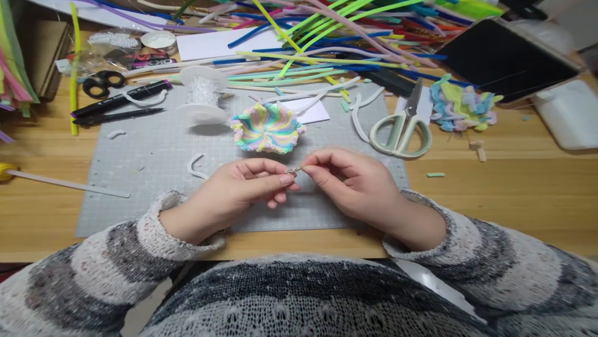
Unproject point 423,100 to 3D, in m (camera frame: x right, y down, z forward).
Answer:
(0.202, -0.151, 0.331)

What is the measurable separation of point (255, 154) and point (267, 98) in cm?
12.2

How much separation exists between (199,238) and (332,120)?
0.890 feet

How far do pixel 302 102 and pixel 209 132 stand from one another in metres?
0.16

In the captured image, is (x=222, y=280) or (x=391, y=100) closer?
(x=222, y=280)

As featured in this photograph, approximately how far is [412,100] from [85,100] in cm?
50.5

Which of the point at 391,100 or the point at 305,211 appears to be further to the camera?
the point at 391,100

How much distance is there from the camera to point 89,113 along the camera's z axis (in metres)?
0.20

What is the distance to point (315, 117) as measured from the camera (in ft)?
0.92

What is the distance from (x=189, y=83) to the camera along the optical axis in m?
0.21

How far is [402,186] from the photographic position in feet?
0.95

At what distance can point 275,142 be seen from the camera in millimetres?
253

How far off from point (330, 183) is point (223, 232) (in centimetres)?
15.7

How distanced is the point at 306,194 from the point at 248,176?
100mm

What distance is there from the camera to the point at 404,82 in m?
0.31

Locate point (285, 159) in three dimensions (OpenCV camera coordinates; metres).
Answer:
(-0.022, -0.018, 0.261)

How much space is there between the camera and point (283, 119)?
254 millimetres

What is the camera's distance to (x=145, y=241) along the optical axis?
139 mm

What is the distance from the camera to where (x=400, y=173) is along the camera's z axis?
0.29 meters

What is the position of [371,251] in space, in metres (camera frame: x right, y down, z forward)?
(0.088, 0.139, 0.263)
